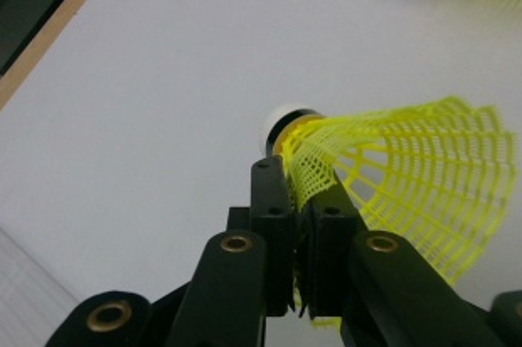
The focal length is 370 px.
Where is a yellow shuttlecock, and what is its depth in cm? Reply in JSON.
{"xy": [420, 159], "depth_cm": 13.7}
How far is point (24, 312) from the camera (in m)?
0.211
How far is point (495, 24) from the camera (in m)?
0.166
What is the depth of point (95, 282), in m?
0.200
